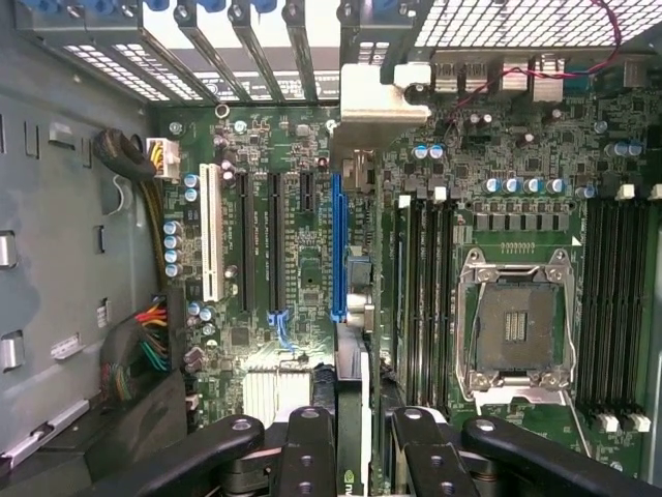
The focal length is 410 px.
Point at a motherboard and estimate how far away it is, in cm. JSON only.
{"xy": [498, 235], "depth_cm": 26.2}
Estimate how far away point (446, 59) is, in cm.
23.0
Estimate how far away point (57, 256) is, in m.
0.178
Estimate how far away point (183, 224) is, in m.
0.262
